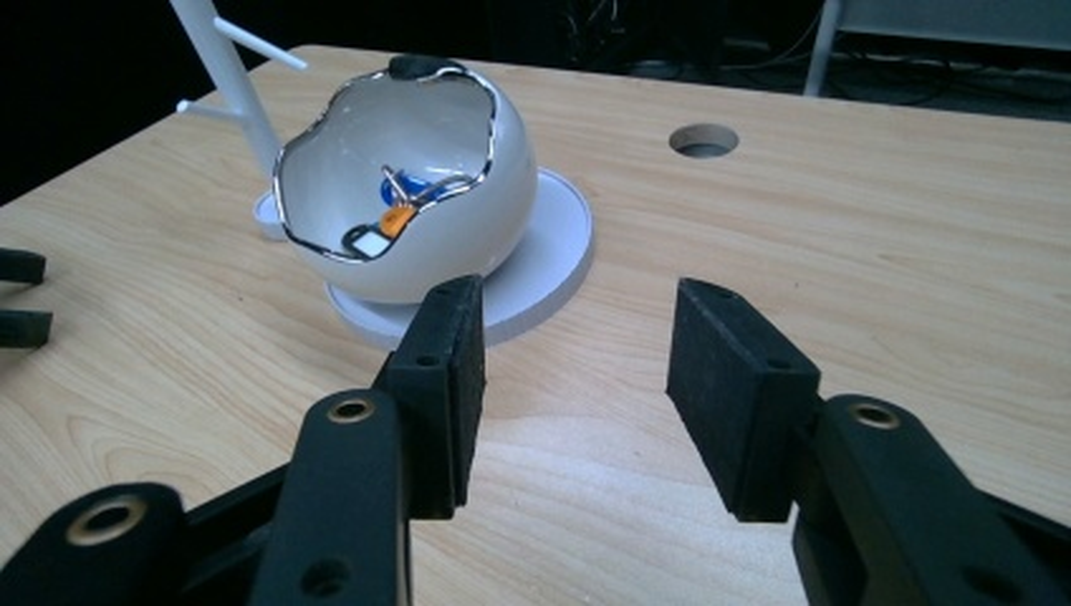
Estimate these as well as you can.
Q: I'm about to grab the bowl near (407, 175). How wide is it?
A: About 12.1 centimeters.
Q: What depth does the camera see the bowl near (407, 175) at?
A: About 34.6 centimeters.
